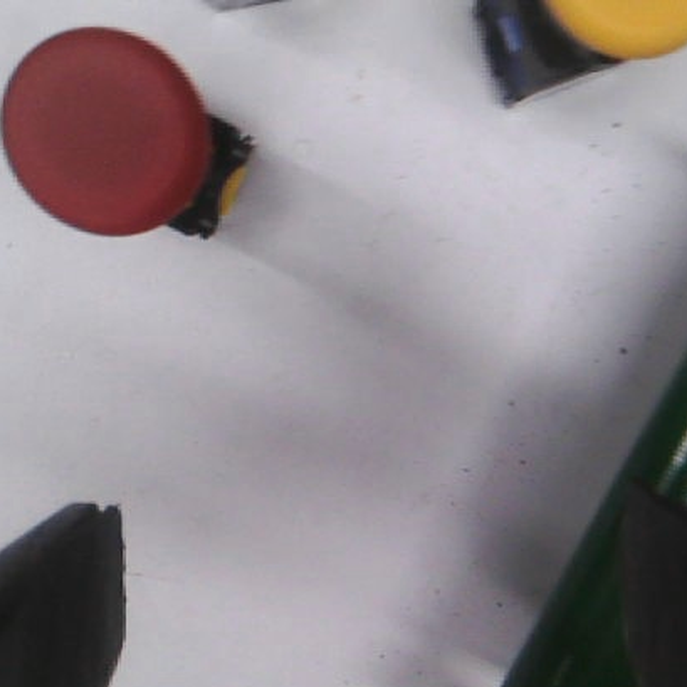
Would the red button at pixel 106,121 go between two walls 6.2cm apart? Yep
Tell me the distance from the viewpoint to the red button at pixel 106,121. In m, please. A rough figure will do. Around 0.15m
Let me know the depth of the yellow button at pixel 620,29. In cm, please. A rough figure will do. Around 16cm
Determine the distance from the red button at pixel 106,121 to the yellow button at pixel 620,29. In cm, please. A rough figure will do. Around 10cm
